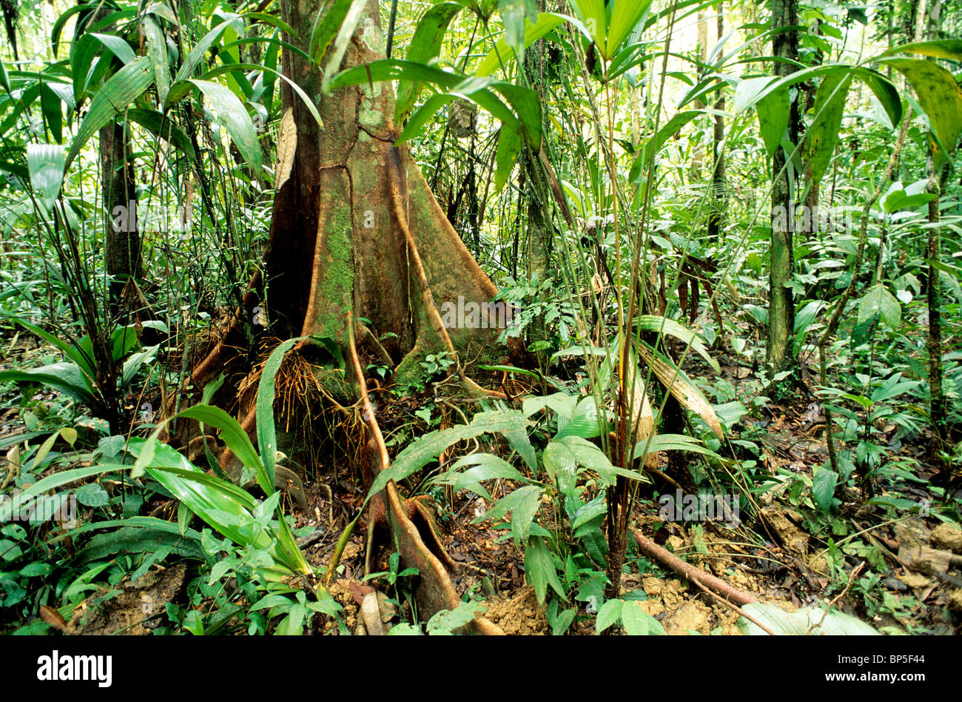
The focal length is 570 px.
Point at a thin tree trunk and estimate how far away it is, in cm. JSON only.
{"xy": [119, 208], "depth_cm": 294.7}
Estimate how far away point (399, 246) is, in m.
2.47
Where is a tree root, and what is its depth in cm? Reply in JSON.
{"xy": [402, 524], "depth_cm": 185.9}
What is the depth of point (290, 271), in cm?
259.7
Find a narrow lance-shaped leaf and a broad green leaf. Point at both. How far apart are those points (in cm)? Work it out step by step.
Narrow lance-shaped leaf: at (826, 122), depth ≈ 153.6 cm
Broad green leaf: at (442, 441), depth ≈ 159.4 cm
Offset in the image plane ≈ 134.9 cm
Depth offset = 159.4 − 153.6 = 5.8 cm
Total distance = √(offset in the image plane² + depth offset²) = √(134.9² + 5.8²) = 135.0 cm
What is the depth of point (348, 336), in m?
2.33
